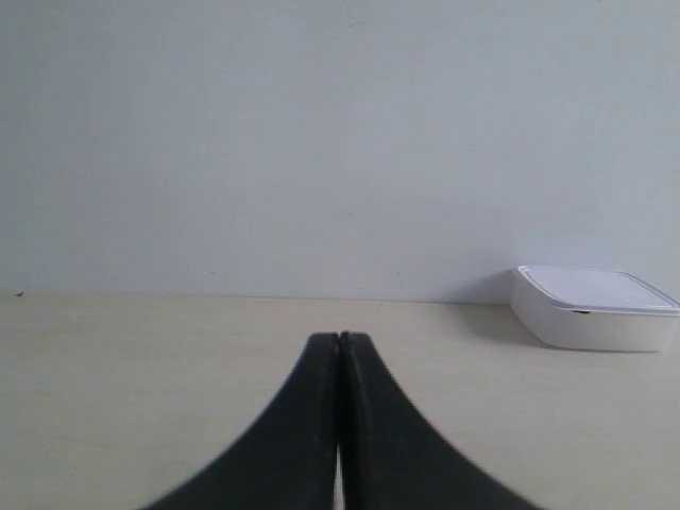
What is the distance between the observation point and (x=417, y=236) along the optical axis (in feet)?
2.302

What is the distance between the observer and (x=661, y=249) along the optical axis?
755mm

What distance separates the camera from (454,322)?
27.21 inches

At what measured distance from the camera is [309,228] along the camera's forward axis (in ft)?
2.225

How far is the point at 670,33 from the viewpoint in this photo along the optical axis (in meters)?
0.644

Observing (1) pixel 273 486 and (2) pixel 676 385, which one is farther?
(2) pixel 676 385

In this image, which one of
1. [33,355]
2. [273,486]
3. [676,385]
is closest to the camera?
[273,486]

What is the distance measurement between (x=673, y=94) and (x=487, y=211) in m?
0.273

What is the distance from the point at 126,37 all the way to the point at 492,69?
0.421 m

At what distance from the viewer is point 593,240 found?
0.737m

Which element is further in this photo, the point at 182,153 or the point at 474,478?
the point at 182,153

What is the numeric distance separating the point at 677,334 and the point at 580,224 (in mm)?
199

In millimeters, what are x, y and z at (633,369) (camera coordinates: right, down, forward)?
(348, 162, 622)

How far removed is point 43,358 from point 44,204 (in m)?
0.196

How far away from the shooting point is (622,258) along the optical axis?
75.3 centimetres

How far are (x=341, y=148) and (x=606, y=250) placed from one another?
1.339ft

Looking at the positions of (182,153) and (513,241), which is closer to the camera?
(182,153)

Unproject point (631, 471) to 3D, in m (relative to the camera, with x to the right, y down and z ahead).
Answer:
(0.251, 0.205, 0.451)

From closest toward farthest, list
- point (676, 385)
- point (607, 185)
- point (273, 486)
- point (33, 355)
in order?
point (273, 486) < point (33, 355) < point (676, 385) < point (607, 185)

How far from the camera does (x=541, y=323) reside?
2.174 ft

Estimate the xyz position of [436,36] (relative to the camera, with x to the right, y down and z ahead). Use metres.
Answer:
(0.114, -0.227, 0.613)

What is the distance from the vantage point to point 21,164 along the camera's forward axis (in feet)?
1.995

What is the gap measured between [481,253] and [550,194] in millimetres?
119
